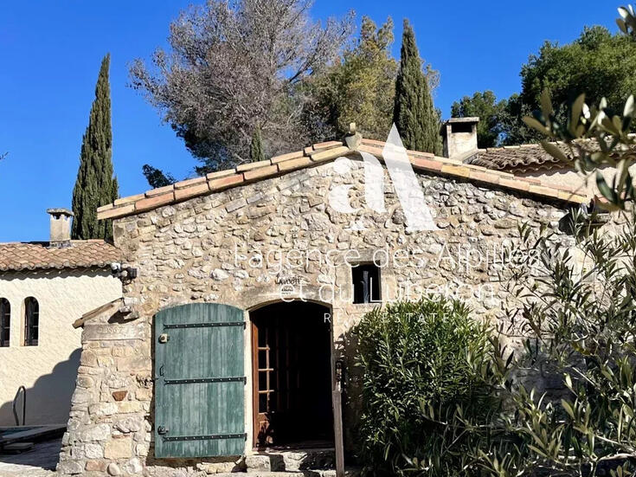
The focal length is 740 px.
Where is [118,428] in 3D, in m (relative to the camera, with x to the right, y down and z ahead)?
(-2.09, 2.00, 8.09)

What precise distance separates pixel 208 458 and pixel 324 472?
1.36 m

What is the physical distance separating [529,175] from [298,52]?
1157cm

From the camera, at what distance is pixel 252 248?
8.23m

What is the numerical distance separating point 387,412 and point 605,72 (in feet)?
47.5

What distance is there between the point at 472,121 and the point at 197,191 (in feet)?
23.2

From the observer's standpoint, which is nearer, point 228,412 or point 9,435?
point 228,412

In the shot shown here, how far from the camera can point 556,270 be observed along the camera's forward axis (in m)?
2.89

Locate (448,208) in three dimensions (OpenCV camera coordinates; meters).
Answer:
(1.44, -0.33, 8.06)

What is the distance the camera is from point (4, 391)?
15.2 meters

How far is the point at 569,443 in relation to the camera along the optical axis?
2233 mm

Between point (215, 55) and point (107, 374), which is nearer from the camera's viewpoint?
point (107, 374)

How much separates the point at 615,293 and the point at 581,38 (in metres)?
20.1

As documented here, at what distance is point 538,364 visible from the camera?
7.38 m

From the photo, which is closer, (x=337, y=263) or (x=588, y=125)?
(x=588, y=125)

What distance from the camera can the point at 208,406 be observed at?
800 cm

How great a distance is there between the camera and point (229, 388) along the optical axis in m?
8.05

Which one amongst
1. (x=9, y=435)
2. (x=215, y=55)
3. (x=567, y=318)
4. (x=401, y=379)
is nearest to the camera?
(x=567, y=318)

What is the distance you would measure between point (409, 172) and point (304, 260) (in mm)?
1520

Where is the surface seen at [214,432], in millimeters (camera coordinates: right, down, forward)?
(-1078, 2036, 7951)

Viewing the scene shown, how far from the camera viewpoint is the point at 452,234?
802 centimetres

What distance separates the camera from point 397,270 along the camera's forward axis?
26.4 feet

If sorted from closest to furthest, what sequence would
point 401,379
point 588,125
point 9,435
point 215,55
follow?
point 588,125, point 401,379, point 9,435, point 215,55
